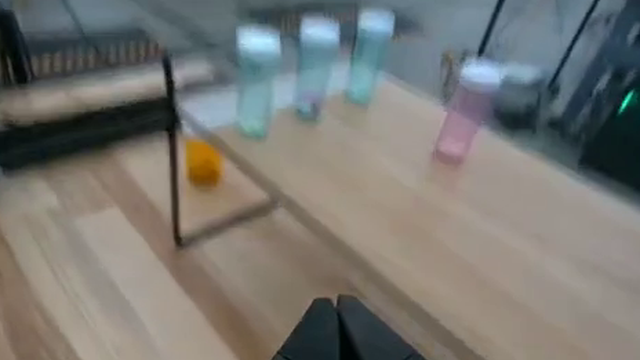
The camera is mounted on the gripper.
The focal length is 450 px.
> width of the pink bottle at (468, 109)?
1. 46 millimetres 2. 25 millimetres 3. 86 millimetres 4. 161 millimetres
2. 25 millimetres
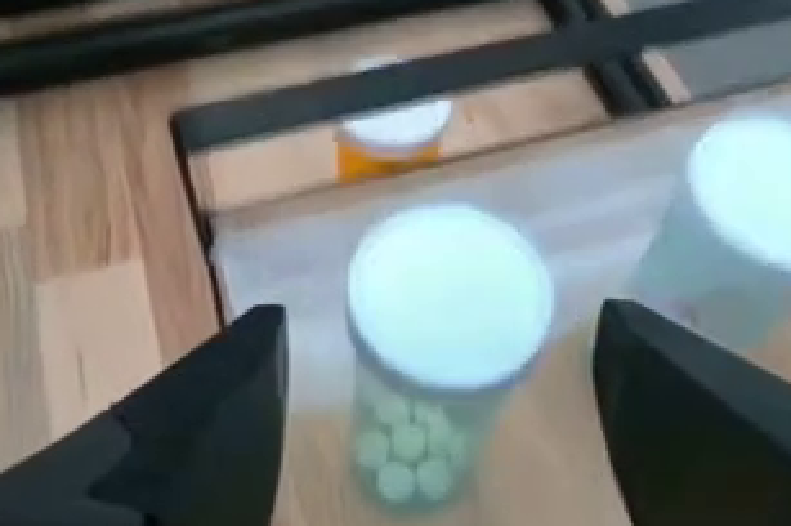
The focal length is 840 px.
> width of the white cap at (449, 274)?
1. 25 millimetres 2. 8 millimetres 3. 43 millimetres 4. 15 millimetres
1. 25 millimetres
